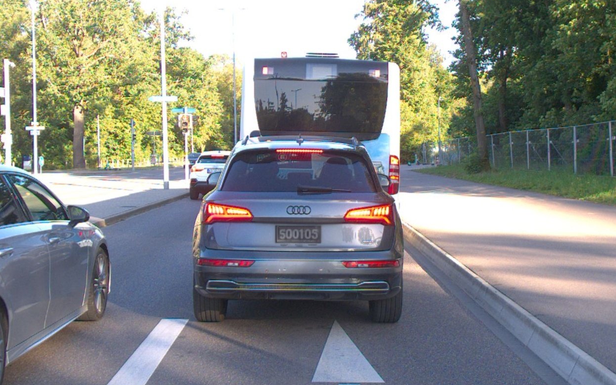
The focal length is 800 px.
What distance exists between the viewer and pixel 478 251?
35.5 feet

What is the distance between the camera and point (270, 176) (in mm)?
6726

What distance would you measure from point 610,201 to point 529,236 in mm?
6965

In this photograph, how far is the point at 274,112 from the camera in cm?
1220

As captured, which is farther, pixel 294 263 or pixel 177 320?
pixel 177 320

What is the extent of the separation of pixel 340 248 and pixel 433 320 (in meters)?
1.38

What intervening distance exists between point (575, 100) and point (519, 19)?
945cm

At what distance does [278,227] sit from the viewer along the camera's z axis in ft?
21.8

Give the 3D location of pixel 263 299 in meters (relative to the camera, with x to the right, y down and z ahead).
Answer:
(-0.38, 0.87, 6.90)

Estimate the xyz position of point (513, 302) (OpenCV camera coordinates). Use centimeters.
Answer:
(190, 97, 740)

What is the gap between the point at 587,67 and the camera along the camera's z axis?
32954 millimetres

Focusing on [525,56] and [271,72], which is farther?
[525,56]

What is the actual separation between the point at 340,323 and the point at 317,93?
6095 millimetres

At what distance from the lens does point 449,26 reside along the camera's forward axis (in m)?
43.7

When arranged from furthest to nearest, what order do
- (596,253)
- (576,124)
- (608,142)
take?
(576,124)
(608,142)
(596,253)

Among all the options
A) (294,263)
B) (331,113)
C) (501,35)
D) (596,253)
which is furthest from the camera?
(501,35)

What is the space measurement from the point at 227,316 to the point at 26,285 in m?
2.03

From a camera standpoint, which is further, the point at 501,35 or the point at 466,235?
the point at 501,35

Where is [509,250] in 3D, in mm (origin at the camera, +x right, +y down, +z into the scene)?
(2705, 749, 10743)

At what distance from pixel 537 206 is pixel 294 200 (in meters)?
12.8

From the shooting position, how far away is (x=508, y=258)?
33.0ft

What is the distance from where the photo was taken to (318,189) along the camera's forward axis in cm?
662

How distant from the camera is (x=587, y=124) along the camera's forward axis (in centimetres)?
3324
